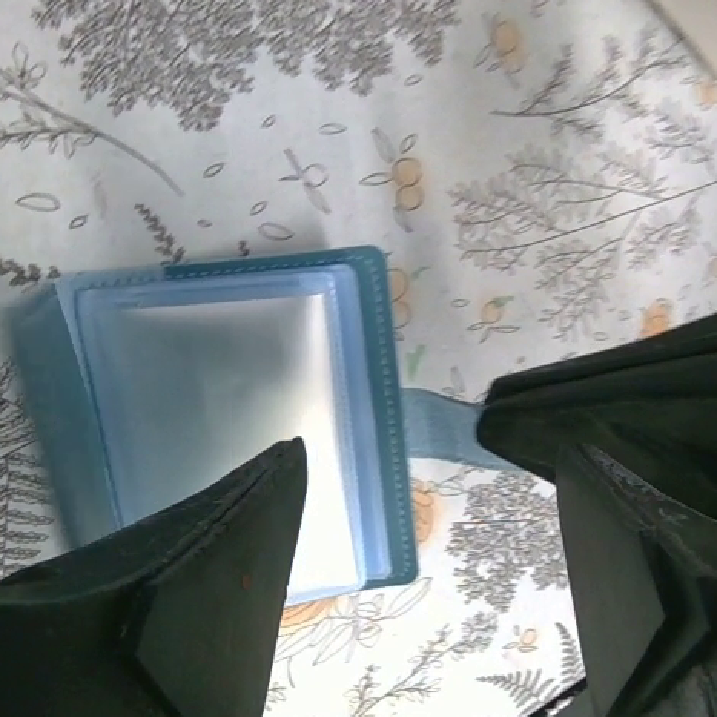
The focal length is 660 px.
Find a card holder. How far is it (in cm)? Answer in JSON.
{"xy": [194, 361], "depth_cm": 16.9}
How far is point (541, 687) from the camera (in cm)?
28.7
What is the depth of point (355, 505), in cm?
19.0
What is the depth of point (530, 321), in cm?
25.0
